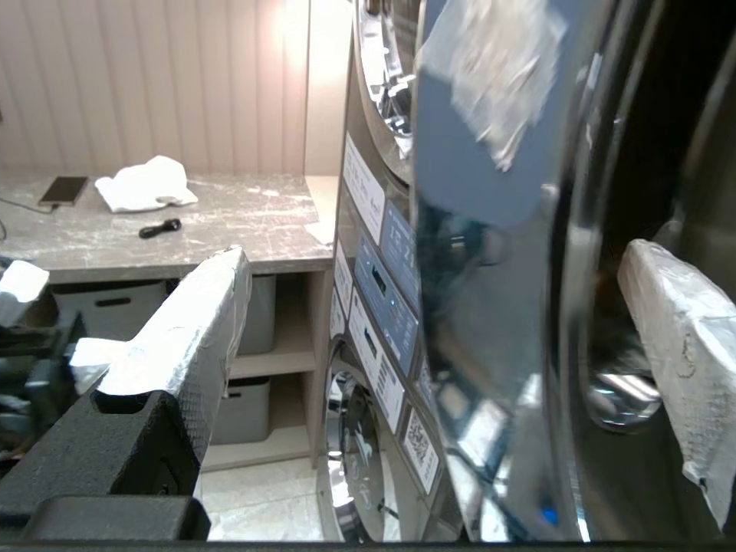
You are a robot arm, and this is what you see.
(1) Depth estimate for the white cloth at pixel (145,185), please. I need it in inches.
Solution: The white cloth at pixel (145,185) sits about 51.4 in away.
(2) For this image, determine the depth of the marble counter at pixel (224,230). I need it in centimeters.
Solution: Looks like 128.7 cm.
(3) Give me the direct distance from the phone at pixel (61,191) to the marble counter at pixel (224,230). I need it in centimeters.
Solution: My estimate is 45.3 cm.
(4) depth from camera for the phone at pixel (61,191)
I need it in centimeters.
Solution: Somewhere near 135.0 cm.
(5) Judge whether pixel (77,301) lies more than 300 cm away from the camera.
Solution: No
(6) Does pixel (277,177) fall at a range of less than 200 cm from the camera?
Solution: Yes
